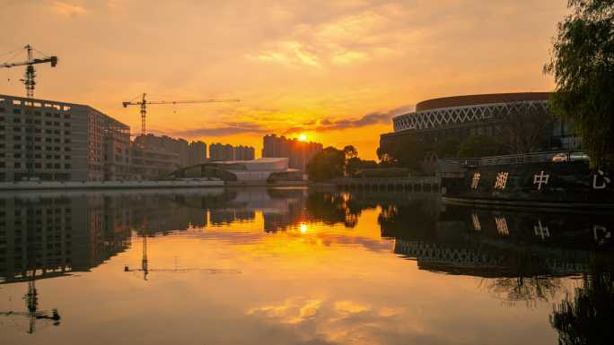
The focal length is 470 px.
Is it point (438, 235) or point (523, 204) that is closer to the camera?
point (438, 235)

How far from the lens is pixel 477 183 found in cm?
4462

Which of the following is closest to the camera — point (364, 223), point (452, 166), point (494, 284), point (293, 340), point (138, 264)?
point (293, 340)

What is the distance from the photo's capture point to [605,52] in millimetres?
20422

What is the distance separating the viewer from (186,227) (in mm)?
26953

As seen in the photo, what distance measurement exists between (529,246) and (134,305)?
14240mm

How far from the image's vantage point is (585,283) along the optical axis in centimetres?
1142

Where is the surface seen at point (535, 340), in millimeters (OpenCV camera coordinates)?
(3849, 2843, 7836)

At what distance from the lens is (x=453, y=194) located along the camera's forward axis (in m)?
50.1

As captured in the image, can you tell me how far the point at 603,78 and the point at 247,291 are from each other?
57.0 ft

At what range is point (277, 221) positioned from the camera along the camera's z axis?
99.9 ft

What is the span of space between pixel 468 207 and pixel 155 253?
31749 millimetres

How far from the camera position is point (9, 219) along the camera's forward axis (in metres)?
32.5

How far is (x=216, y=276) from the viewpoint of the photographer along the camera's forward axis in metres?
13.3

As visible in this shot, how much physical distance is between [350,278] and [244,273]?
3103 millimetres

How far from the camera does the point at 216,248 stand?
729 inches

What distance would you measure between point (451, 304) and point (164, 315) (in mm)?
6033

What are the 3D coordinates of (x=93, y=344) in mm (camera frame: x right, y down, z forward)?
(-3594, 2905, 7840)

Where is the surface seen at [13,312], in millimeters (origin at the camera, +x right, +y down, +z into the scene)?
(-6075, 2903, 9641)

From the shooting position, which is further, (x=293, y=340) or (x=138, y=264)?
(x=138, y=264)

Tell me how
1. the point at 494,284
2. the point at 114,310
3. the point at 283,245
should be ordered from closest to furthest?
the point at 114,310
the point at 494,284
the point at 283,245

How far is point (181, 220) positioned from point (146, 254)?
45.7 feet

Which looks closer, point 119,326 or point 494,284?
point 119,326
